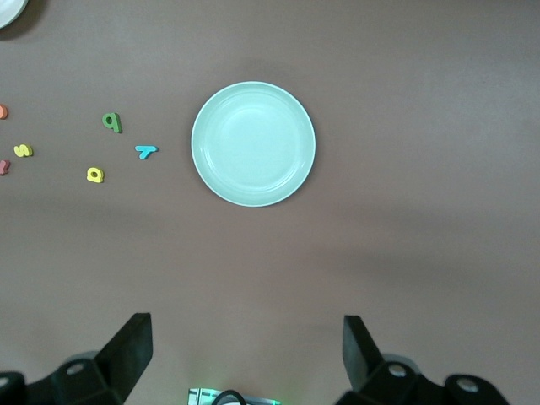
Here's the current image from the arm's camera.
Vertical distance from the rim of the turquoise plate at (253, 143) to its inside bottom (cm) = 1.8
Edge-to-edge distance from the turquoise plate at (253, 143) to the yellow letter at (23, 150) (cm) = 28.5
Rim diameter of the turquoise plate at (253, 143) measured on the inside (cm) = 18.8
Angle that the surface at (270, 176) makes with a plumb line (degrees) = 88
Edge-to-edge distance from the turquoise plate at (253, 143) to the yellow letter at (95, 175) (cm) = 16.8
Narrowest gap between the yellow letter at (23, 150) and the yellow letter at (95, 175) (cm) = 9.7
